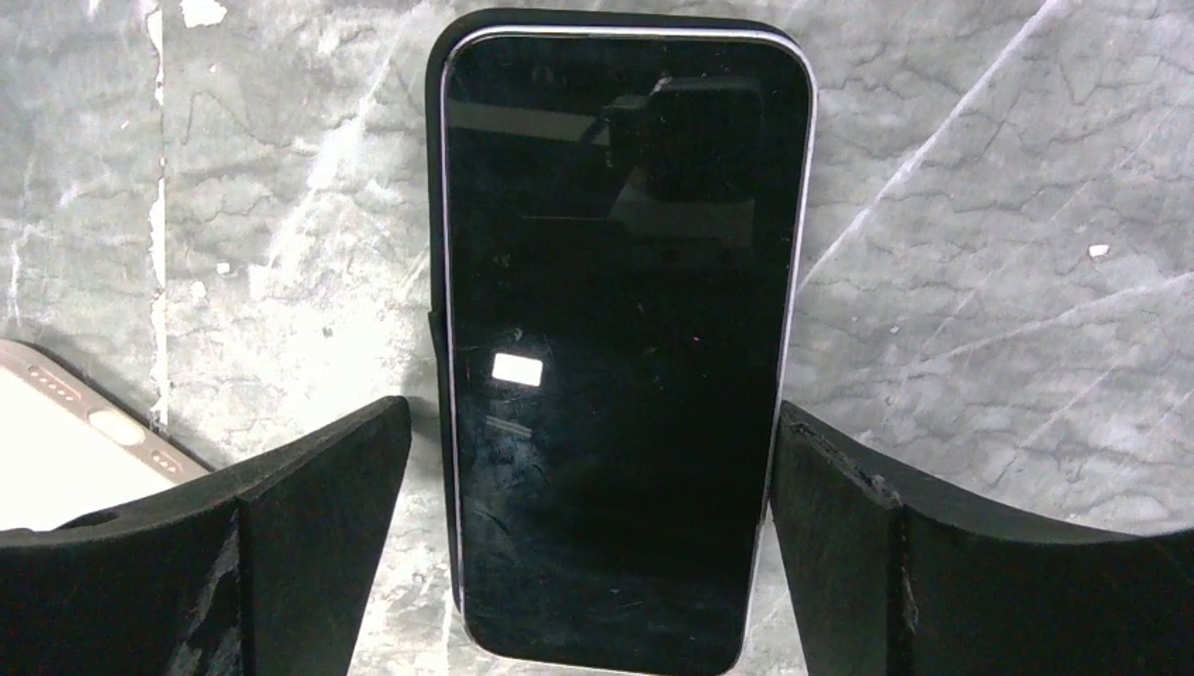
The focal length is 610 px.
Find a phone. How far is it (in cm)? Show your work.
Position in the image: (620, 254)
Opposite edges: (433, 331), (785, 352)
Apparent size = √((785 - 433)² + (352 - 331)²) = 353 px
True size ≈ 7.5 cm
Depth = focal length · true size / apparent size = 610 · 7.5 / 353 = 13.0 cm
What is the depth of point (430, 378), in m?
0.150
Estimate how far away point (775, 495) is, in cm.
13.4
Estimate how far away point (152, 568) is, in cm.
6.6
